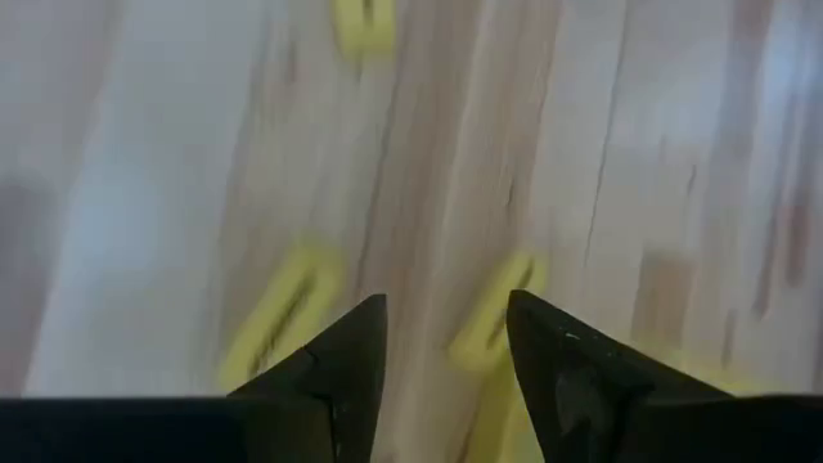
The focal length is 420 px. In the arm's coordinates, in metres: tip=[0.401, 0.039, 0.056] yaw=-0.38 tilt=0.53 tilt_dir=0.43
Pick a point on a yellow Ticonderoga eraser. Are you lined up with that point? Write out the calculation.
Yellow Ticonderoga eraser: pixel (373, 34)
Spot straight below the gripper: (377, 285)
Gap right in the image ≈ -0.003 m
Gap up in the image ≈ 0.104 m
Image right, in the arm's axes = (cos(yaw), sin(yaw)) = (cos(-0.38), sin(-0.38)) = (0.929, -0.371)
Image up, in the arm's axes = (-sin(yaw), cos(yaw)) = (0.371, 0.929)
Move = gap right · image right + gap up · image up = -0.003 · (0.929, -0.371) + 0.104 · (0.371, 0.929) = (0.036, 0.098) m
Goal = tip + move = (0.401, 0.039) + (0.036, 0.098) = (0.437, 0.137) m
Length of the move = √(0.036² + 0.098²) = 0.104 m
Lined up (within 0.02 m)? 0.104 ≥ 0.02, so no
